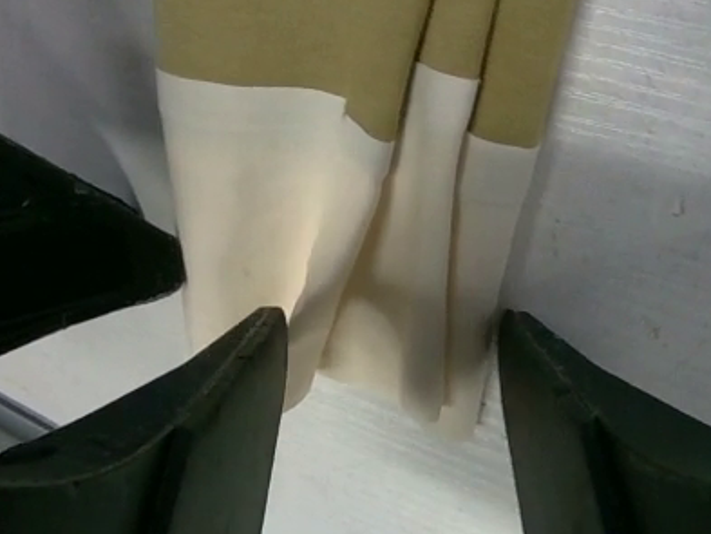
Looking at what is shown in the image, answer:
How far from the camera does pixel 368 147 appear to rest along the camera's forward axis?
13.6cm

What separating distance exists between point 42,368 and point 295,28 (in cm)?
17.9

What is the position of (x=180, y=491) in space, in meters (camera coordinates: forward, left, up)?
(0.078, 0.018, -0.024)

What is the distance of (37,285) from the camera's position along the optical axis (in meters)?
0.147

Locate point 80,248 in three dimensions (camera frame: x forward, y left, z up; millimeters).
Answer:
(151, 57, 4)

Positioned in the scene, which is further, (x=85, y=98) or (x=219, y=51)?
(x=85, y=98)

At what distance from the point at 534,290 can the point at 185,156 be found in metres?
0.081

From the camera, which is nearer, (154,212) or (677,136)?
(677,136)

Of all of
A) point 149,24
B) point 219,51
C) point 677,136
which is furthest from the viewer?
point 149,24

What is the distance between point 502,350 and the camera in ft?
0.458

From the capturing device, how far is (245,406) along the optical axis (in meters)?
0.110

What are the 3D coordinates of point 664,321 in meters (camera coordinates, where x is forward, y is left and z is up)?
(0.131, -0.058, -0.010)

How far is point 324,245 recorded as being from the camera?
0.153 m

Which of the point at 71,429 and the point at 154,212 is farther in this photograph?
the point at 154,212

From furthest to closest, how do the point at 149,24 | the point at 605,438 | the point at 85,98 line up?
the point at 85,98 → the point at 149,24 → the point at 605,438

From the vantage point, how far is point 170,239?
16.6 cm

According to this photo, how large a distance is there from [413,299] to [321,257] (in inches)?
0.86

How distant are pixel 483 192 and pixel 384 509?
10.4 cm

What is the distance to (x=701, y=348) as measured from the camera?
130 mm

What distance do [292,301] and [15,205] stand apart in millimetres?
61

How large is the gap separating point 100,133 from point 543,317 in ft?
0.403

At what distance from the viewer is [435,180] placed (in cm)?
13.4

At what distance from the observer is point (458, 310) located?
0.149 metres
